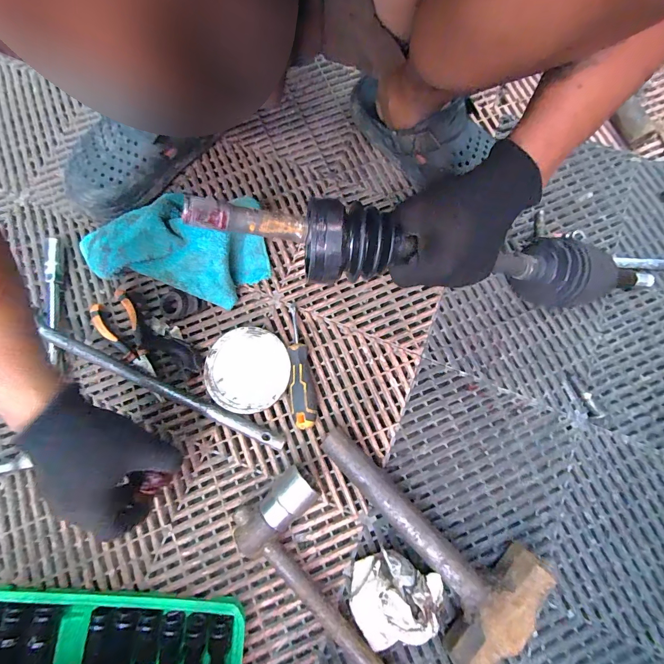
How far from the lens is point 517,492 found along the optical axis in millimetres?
416

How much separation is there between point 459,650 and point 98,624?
1.156 feet

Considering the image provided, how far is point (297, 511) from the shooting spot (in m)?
0.37

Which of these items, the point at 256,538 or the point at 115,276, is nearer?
the point at 256,538

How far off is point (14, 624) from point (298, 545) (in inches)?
11.24

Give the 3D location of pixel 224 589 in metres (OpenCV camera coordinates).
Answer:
(-0.119, 0.279, 0.380)

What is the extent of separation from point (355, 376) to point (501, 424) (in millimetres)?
183

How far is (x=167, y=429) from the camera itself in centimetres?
41.2

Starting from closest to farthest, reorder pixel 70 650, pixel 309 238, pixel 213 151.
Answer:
1. pixel 309 238
2. pixel 70 650
3. pixel 213 151

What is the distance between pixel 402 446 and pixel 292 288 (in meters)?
0.24

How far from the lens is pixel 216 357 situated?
41.7cm

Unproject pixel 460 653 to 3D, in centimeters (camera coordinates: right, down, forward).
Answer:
(12.1, 30.5, 34.7)

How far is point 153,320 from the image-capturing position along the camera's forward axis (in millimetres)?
437

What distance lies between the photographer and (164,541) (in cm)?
38.4

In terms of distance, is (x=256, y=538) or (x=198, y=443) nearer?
(x=256, y=538)

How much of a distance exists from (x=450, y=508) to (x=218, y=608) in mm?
268

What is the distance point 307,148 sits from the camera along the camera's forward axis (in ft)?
1.66

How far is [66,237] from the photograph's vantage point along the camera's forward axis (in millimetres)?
459

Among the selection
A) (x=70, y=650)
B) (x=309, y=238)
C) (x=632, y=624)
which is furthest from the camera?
(x=632, y=624)

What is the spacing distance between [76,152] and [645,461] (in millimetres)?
785

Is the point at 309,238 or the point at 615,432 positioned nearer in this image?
the point at 309,238

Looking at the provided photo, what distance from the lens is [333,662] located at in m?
0.37

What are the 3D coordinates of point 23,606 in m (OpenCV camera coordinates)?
(-0.310, 0.275, 0.341)
